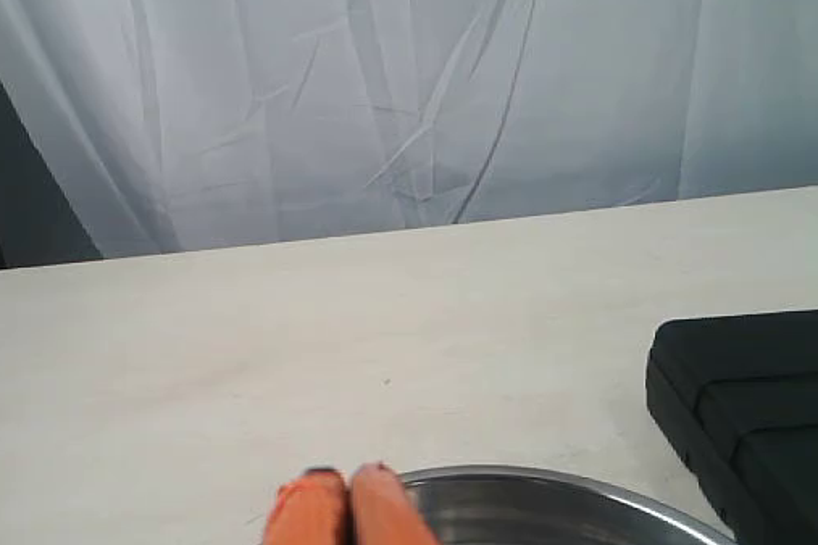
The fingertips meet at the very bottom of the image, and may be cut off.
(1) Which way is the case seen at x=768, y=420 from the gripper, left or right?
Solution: Right.
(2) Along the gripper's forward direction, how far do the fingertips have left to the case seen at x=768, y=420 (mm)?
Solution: Approx. 155mm.
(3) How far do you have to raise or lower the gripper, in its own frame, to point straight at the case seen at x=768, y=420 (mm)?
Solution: Down by 63mm.
